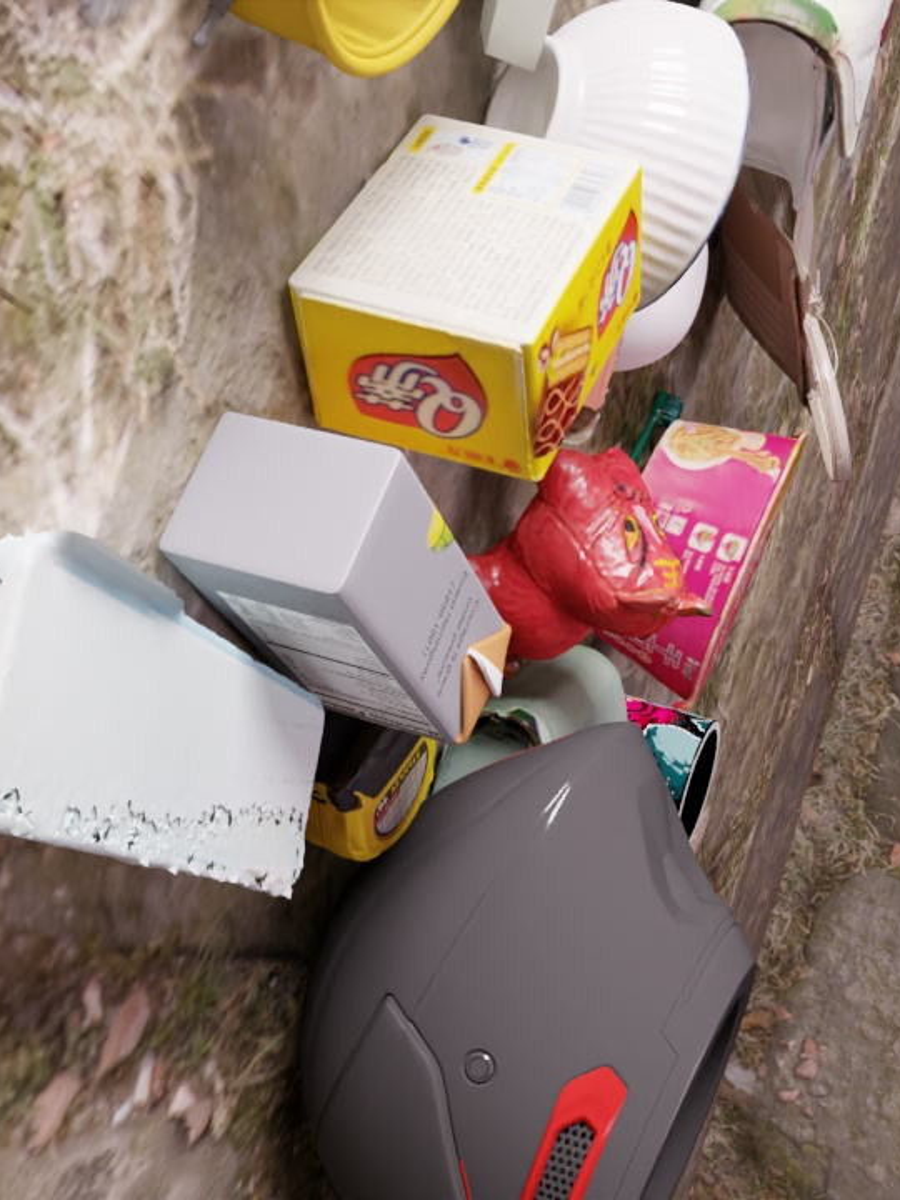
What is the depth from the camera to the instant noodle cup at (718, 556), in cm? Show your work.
Edges: (790, 436), (683, 705)
True size across the view ~ 17.1 cm
Size in the image = sqrt((790 - 683)**2 + (705 - 436)**2) = 289 px
Focal length ~ 1530 px
Depth = focal length * true size / size in the image = 1530 * 17.1 / 289 = 90.5 cm
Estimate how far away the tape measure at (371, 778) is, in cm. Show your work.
Edges: (385, 728), (350, 860)
True size across the view ~ 5.3 cm
Size in the image = sqrt((385 - 350)**2 + (860 - 728)**2) = 137 px
Depth = focal length * true size / size in the image = 1530 * 5.3 / 137 = 59.2 cm
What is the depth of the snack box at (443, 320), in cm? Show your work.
Edges: (295, 269), (616, 352)
True size across the view ~ 11.0 cm
Size in the image = sqrt((616 - 295)**2 + (352 - 269)**2) = 332 px
Depth = focal length * true size / size in the image = 1530 * 11.0 / 332 = 50.7 cm
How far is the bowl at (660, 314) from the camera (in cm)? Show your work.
Edges: (614, 369), (706, 279)
True size across the view ~ 6.7 cm
Size in the image = sqrt((706 - 614)**2 + (369 - 279)**2) = 129 px
Depth = focal length * true size / size in the image = 1530 * 6.7 / 129 = 79.5 cm
